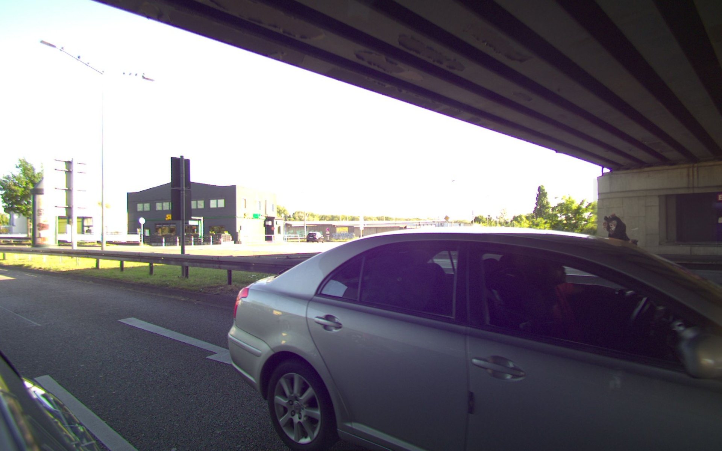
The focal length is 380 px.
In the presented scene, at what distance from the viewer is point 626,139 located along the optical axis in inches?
606

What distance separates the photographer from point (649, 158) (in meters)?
19.0

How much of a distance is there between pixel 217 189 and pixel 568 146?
41.8 meters

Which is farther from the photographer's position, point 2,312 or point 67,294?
point 67,294

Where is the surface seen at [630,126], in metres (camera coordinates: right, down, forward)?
(9.82, -3.38, 13.40)

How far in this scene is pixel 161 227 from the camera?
58.3 metres

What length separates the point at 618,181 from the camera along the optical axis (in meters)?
21.0

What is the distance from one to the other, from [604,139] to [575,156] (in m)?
3.34

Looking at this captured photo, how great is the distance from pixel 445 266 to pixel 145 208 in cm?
5722

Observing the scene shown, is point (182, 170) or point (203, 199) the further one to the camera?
point (203, 199)

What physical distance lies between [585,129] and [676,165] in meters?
15.1

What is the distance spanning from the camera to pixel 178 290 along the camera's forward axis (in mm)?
8747

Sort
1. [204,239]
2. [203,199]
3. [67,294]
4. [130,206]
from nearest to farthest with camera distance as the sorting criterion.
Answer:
[67,294] < [204,239] < [203,199] < [130,206]

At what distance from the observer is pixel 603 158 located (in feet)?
67.5

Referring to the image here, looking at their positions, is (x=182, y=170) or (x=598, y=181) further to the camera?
(x=598, y=181)

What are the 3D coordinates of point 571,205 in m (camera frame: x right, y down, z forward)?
(28.08, -2.31, 48.72)

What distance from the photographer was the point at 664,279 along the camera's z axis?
2.32 meters

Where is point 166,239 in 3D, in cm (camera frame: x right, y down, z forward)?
(-2495, 191, 4956)

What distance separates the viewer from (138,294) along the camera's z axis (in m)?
9.16

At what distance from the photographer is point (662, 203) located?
19665 mm

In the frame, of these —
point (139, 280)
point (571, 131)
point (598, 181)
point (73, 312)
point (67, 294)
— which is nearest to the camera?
point (73, 312)

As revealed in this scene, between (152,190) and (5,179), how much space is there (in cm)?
1493

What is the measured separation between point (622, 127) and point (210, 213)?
45.5 meters
